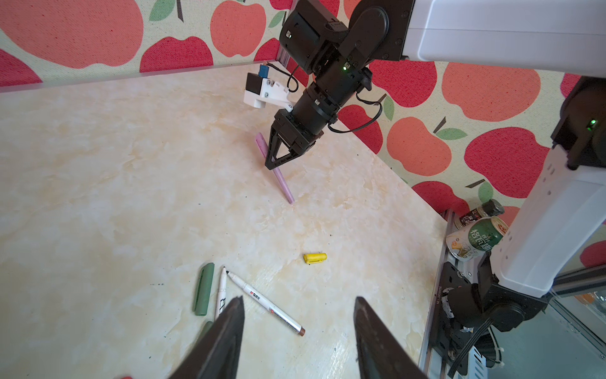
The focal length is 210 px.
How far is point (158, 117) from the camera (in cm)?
39.7
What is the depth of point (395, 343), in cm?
6.7
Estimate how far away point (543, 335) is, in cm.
49.3
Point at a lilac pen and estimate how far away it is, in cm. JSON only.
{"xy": [262, 144], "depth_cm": 44.6}
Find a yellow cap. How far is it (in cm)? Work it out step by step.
Position in the image: (312, 258)
Opposite edges: (303, 259), (327, 257)
Apparent size = sqrt((327 - 303)**2 + (259 - 257)**2) = 24 px
Physical size ~ 4.2 cm
Depth = focal length * physical size / apparent size = 210 * 4.2 / 24 = 36.8 cm
